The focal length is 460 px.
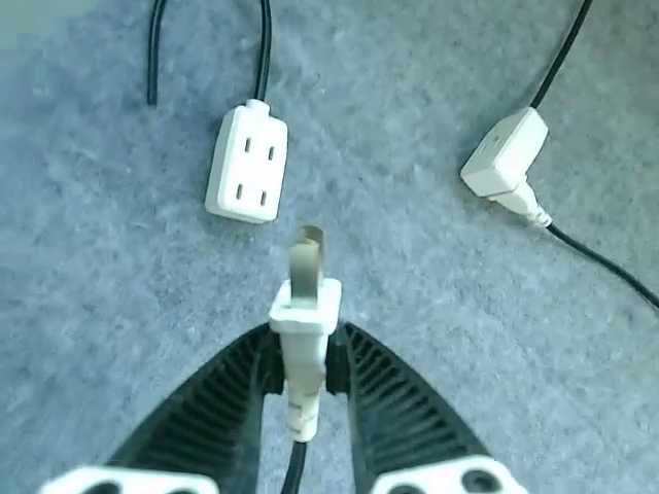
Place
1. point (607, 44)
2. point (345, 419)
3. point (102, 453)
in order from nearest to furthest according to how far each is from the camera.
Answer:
point (102, 453) → point (345, 419) → point (607, 44)

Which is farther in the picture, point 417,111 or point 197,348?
point 417,111

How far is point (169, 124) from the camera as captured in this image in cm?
21.5

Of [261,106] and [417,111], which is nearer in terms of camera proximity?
[261,106]

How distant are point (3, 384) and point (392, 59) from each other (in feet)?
0.785

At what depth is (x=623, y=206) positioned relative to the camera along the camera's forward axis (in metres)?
0.307

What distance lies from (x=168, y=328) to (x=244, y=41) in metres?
0.142

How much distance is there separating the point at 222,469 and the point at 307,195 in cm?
16.9

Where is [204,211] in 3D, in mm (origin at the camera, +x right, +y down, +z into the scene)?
(-64, -17, 218)

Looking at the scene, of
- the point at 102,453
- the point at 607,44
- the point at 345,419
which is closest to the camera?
the point at 102,453

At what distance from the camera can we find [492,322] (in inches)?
10.57

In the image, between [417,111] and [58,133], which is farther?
[417,111]

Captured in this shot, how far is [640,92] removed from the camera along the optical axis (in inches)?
12.51

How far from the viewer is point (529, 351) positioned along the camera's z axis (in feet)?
0.906

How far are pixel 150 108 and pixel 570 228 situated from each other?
249 mm

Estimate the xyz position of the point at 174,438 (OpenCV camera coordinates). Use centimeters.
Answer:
(-2.9, 3.4, 8.2)

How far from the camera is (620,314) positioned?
30.1 centimetres

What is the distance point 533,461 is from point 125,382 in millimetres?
228

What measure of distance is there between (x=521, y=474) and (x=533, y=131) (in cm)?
19.5

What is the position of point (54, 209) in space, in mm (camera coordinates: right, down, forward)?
(-121, -16, 198)

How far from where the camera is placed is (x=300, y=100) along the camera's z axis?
0.236 metres

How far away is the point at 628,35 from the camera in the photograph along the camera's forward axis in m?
0.317

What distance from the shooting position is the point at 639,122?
1.037ft
